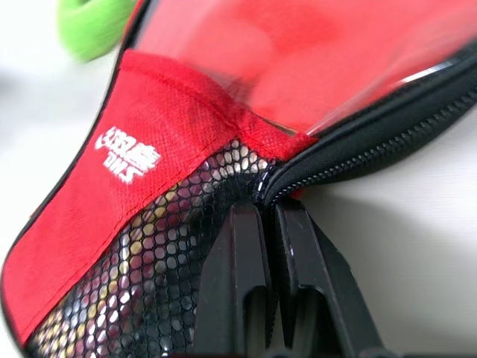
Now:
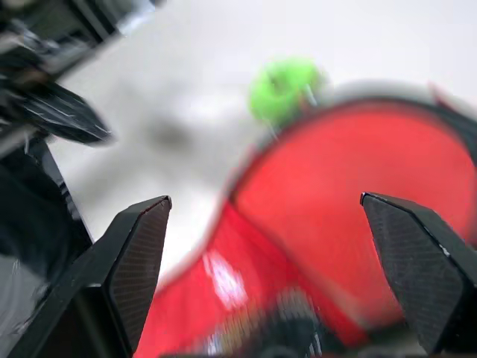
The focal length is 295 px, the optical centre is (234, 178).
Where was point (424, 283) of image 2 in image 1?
on the gripper
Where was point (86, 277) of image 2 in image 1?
on the gripper
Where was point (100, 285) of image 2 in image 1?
on the gripper
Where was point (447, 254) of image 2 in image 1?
on the gripper
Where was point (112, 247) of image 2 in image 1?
on the gripper
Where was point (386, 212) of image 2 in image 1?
on the gripper
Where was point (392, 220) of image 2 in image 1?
on the gripper
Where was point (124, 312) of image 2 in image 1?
on the gripper
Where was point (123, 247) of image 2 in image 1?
on the gripper
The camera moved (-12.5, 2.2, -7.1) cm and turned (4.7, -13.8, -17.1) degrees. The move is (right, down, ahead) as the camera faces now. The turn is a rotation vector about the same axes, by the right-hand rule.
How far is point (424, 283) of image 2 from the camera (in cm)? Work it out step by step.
In image 1: it moves with the camera, so can't triangulate
Estimated depth: about 7.0 cm
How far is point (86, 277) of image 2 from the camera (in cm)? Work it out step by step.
In image 1: it moves with the camera, so can't triangulate
Estimated depth: about 5.9 cm
